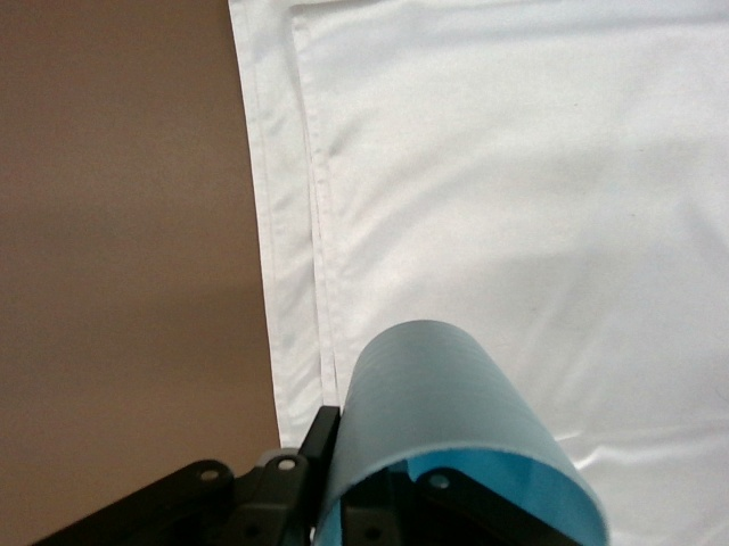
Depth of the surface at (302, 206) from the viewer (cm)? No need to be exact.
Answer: 34
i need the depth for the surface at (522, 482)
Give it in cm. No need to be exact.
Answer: 17
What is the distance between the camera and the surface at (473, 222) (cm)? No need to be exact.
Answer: 34
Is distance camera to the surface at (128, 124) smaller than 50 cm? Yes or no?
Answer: Yes
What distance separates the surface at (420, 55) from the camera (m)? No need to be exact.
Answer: 0.31
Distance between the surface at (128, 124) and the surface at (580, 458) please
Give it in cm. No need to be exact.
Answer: 46
